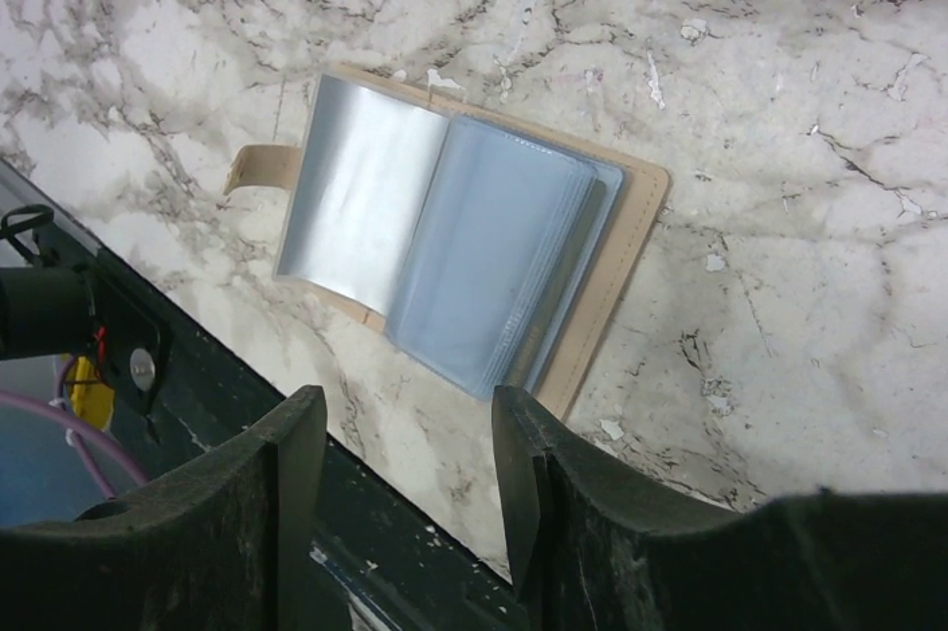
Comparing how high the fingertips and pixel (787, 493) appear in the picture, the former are higher.
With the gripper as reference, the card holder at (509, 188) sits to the right.
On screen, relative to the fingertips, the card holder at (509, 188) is higher.
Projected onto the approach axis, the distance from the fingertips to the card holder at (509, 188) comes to 0.091m.
